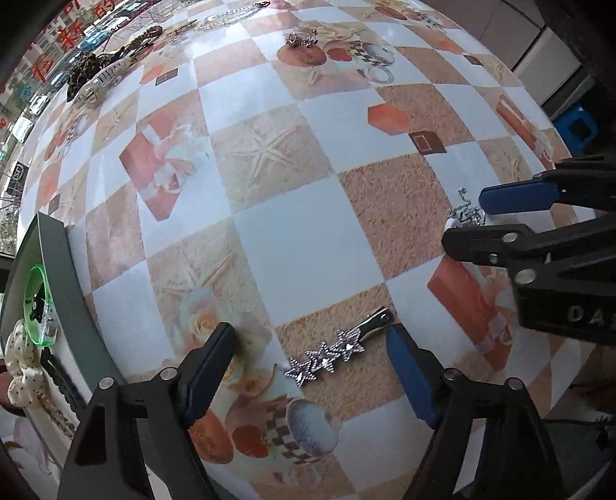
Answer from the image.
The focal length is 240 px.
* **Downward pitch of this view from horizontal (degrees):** 79
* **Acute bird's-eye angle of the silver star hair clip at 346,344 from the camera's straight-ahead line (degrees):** 60
